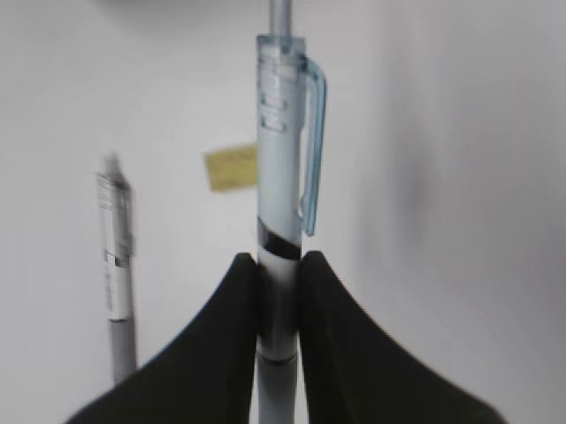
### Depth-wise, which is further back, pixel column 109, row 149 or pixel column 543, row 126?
pixel column 109, row 149

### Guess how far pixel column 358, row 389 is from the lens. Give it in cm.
6.2 cm

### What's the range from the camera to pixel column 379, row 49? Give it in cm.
22.0 cm

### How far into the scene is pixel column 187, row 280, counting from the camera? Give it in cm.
25.2 cm

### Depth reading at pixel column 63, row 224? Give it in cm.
25.9 cm

